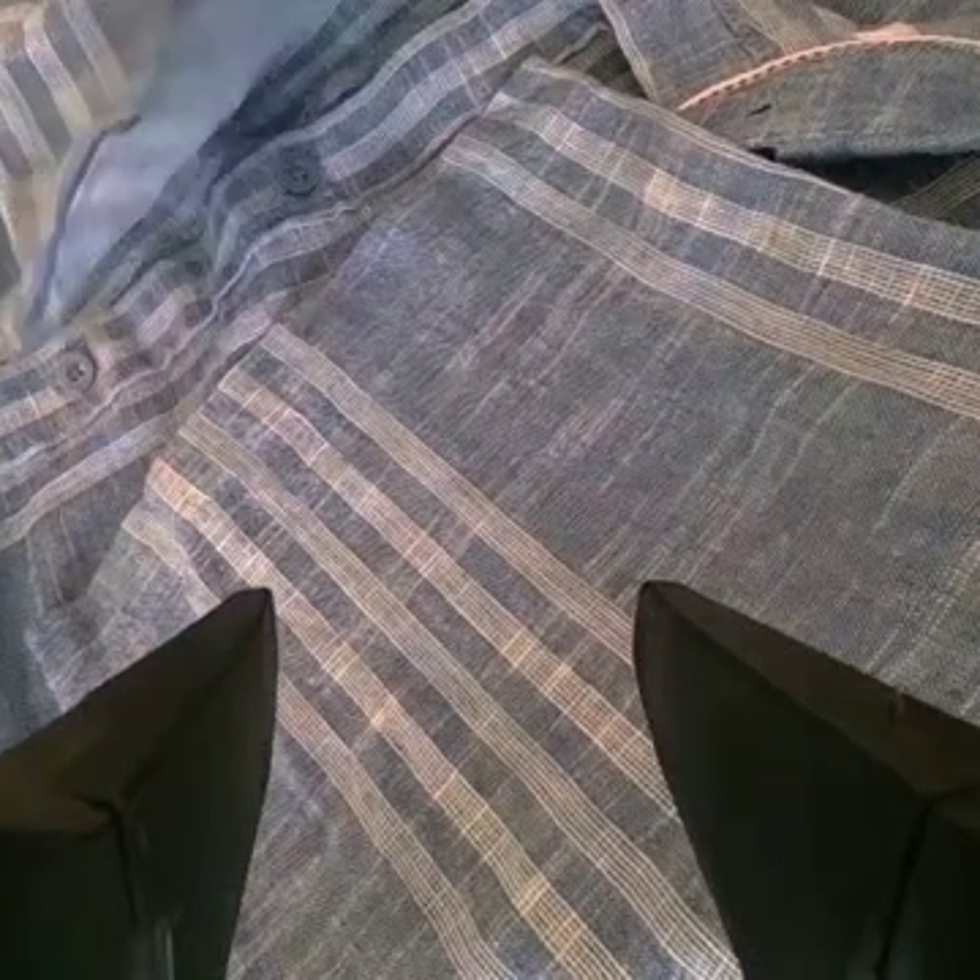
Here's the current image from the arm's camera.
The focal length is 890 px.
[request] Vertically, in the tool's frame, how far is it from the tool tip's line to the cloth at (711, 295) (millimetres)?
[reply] 29 millimetres up
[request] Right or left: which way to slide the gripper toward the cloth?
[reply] right
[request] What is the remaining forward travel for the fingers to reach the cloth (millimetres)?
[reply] about 99 millimetres
